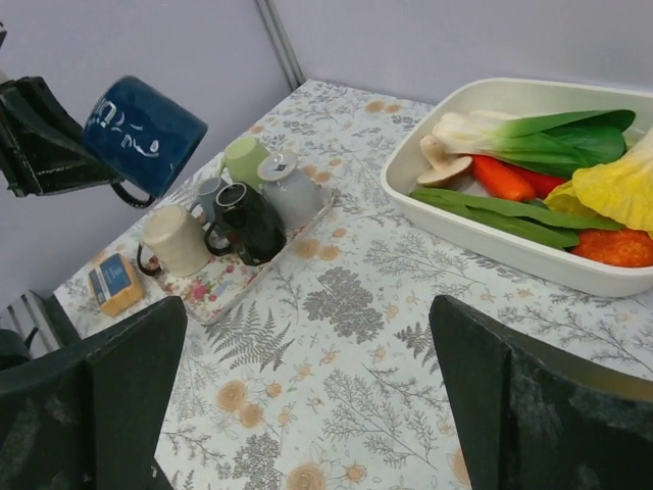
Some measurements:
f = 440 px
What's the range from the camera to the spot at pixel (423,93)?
Roughly 813mm.

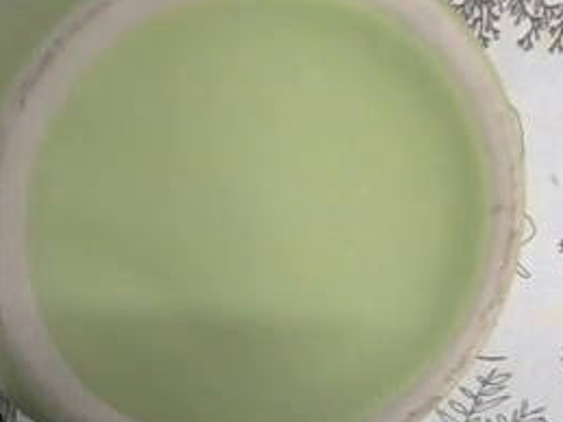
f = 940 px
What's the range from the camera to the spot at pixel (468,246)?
Roughly 101mm.

